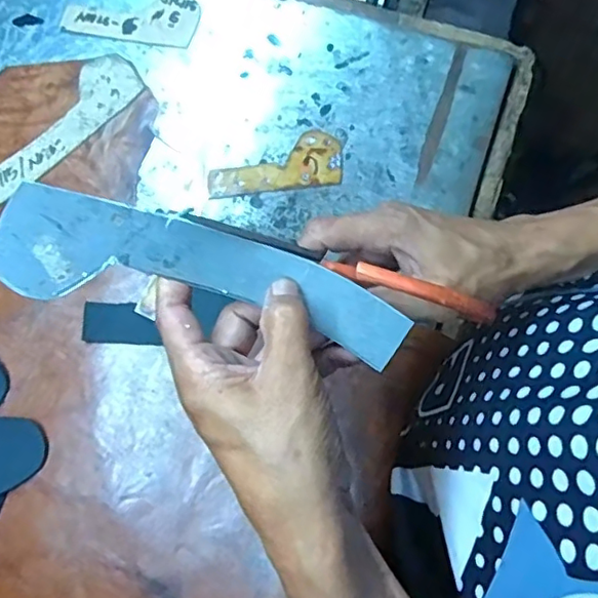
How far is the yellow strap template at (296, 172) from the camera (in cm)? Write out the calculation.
Endpoints: (208, 175), (342, 159)
Real span ≈ 12.0 cm
Apparent span = √((342 - 208)² + (175 - 159)²) = 135 px
Focal length ≈ 600 px
Depth = focal length · real span / apparent span = 600 · 12.0 / 135 = 53.3 cm
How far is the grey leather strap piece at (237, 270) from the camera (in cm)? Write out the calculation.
Endpoints: (0, 228), (412, 326)
Real span ≈ 21.2 cm
Apparent span = √((412 - 0)² + (326 - 228)²) = 423 px
Depth = focal length · real span / apparent span = 600 · 21.2 / 423 = 30.1 cm
